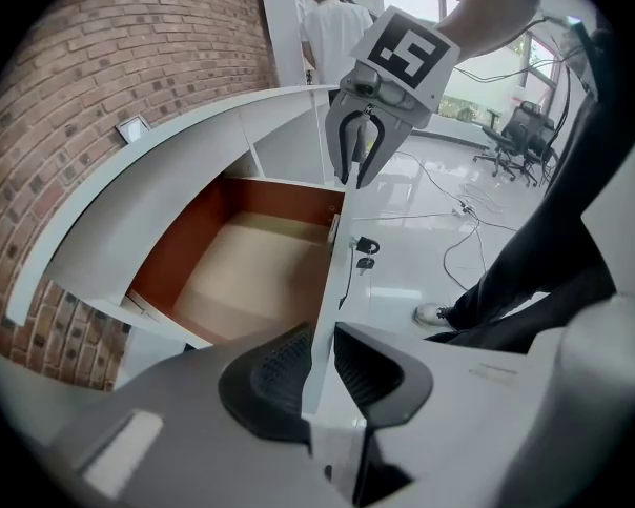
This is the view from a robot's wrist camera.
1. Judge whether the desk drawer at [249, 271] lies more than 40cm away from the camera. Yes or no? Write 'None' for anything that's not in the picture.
No
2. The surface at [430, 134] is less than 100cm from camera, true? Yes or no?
No
